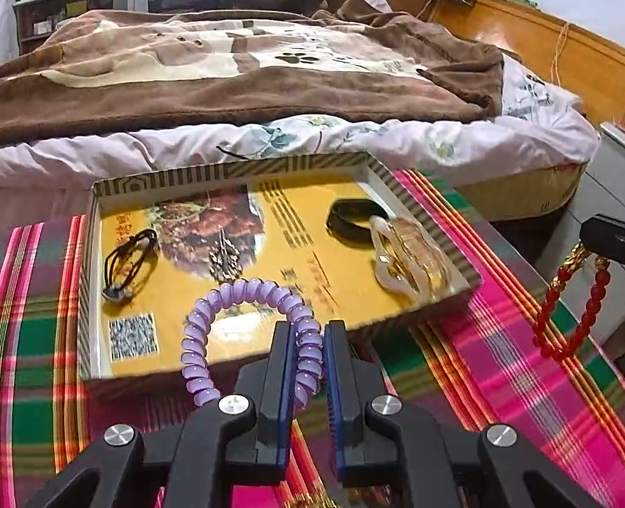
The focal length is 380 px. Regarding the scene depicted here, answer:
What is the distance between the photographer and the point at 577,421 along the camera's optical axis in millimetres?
242

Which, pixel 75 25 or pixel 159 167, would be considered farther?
pixel 75 25

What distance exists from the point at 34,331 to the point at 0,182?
1.408 feet

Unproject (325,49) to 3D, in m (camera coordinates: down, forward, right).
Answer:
(-0.720, 1.184, 0.046)

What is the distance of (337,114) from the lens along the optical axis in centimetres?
74.4

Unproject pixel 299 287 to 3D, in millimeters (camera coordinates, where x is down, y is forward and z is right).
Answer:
(28, 319, -11)

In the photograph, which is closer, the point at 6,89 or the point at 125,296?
the point at 125,296

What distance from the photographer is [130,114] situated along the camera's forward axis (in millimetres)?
608

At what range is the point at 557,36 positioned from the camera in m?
1.156

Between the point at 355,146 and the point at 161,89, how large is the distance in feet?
1.486

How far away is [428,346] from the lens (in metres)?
0.294

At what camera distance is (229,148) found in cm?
60.8

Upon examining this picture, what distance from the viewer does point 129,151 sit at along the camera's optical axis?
56.5 cm

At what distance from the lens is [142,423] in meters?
0.215

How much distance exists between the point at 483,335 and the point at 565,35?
61.79 inches

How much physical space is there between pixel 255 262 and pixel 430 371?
0.177 meters

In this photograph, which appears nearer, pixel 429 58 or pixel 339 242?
pixel 339 242

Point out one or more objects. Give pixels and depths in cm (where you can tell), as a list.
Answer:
- silver ornament (226,259): 32.9 cm
- bed (226,76): 83.5 cm
- black hair tie (128,262)
- purple coil hair tie (219,320)
- plaid-covered table (530,368): 28.3 cm
- yellow tray (256,167): 40.9 cm
